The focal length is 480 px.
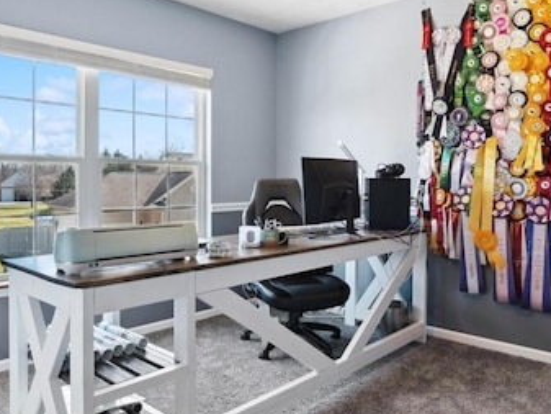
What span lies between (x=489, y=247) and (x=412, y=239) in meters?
0.50

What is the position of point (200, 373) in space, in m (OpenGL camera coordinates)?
(-0.44, -0.97, -2.87)

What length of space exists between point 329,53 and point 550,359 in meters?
2.81

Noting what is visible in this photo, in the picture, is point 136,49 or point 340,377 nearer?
point 340,377

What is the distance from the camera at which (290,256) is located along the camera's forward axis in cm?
227

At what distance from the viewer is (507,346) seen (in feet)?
10.6

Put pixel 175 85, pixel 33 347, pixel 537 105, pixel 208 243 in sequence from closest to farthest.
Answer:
1. pixel 33 347
2. pixel 208 243
3. pixel 537 105
4. pixel 175 85

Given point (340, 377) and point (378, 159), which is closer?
point (340, 377)

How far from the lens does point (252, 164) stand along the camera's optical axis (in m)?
4.39

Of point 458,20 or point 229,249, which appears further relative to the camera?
point 458,20

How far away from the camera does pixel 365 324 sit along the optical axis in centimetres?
284

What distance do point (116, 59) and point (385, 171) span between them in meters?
1.99

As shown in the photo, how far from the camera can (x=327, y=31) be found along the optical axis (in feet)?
13.5

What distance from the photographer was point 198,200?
13.2 ft

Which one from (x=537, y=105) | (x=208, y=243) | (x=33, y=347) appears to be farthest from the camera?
(x=537, y=105)

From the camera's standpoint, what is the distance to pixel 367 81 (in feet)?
12.7

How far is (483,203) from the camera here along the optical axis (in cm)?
319

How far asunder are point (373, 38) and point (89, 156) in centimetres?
236

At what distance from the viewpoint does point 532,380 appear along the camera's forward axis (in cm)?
279

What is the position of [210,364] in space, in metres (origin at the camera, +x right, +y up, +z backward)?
(-0.40, -0.96, -3.01)

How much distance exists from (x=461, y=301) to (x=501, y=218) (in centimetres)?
68

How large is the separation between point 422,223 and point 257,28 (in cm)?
230

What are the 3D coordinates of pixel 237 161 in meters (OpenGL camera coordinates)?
(-0.33, 0.41, -4.25)
